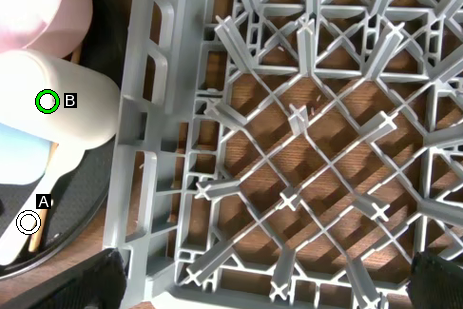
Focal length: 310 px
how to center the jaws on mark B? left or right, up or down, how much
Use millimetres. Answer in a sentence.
Aiming the tool tip at mark B without moving forward requires 158 millimeters to the left and 15 millimeters up.
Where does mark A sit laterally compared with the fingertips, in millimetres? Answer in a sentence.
With respect to the gripper tips, the lateral displacement of mark A is 236 millimeters to the left.
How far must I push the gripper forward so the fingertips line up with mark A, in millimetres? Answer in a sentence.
Only counting the approach direction, mark A is forward of the fingertip plane by 171 millimeters.
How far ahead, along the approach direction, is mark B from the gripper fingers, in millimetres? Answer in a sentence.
The forward distance from the fingertips along the approach axis to mark B is 141 millimeters.
